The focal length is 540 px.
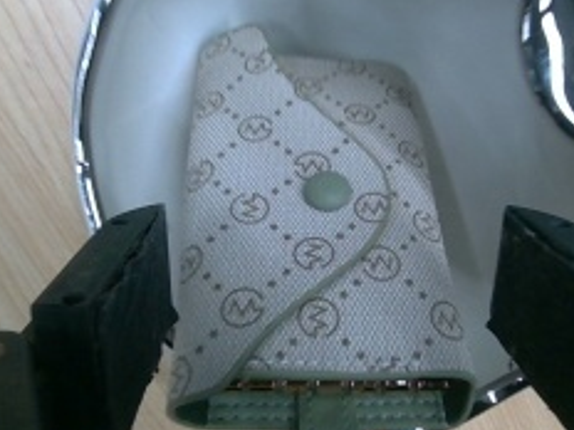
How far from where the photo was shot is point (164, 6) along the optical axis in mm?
127

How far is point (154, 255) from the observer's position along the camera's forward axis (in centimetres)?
8.6

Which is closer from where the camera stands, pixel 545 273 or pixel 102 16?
pixel 545 273

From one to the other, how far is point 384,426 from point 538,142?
7.2 centimetres

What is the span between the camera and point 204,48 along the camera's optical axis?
0.469ft

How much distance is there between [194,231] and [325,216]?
0.95 inches

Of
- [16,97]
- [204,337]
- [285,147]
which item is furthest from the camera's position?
[16,97]

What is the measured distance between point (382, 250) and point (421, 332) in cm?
1.6

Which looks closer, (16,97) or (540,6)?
(540,6)

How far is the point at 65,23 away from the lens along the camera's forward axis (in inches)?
7.04

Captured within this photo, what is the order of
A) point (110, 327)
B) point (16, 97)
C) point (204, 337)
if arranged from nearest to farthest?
point (110, 327) < point (204, 337) < point (16, 97)

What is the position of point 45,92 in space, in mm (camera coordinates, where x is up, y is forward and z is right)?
(41, 178, -81)

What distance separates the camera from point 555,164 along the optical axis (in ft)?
0.379

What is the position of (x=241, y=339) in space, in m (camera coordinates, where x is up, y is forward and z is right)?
(-0.020, 0.088, -0.007)

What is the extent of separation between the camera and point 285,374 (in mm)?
87

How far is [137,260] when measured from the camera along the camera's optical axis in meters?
0.078

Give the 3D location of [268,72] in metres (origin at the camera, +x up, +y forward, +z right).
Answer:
(0.033, 0.125, -0.004)

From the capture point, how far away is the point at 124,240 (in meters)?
0.083

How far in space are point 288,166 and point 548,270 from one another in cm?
5.0

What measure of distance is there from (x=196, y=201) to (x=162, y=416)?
0.120 metres

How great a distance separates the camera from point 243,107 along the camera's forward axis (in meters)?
0.119

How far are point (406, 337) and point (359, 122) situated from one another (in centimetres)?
5.2

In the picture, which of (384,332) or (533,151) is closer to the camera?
(384,332)
